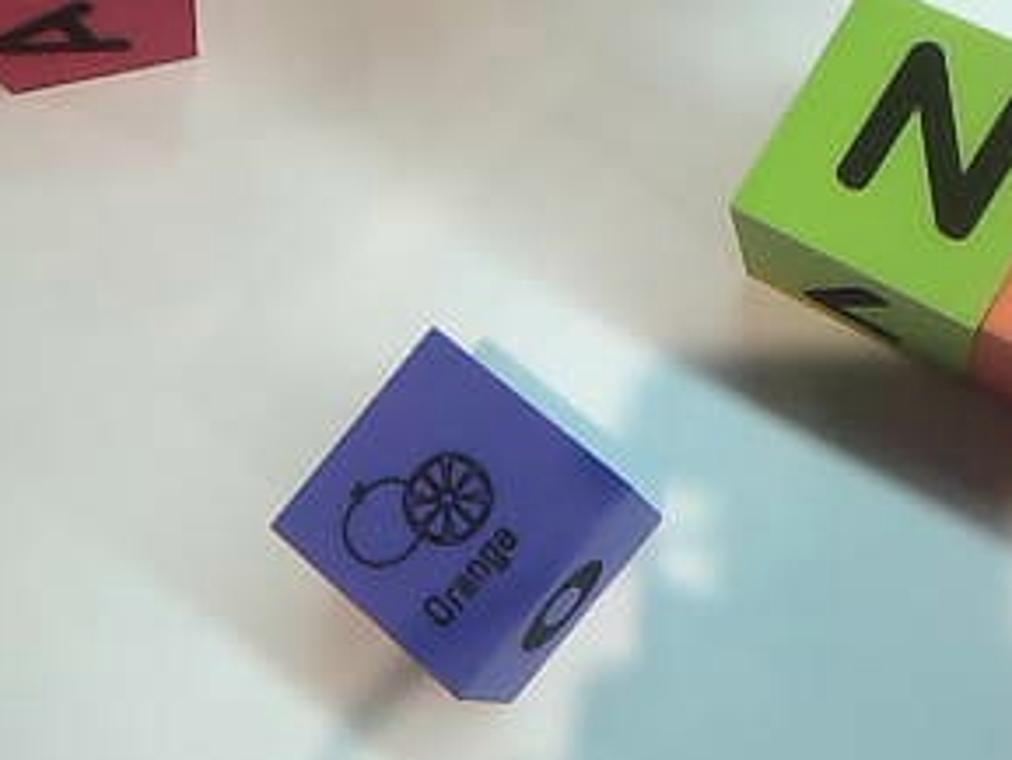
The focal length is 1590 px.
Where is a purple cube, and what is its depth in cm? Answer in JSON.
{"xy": [453, 513], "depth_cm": 31.1}
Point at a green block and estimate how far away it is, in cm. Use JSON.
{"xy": [905, 187], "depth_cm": 29.9}
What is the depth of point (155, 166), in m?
0.404
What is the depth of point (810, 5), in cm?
36.7
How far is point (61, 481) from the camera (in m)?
0.393
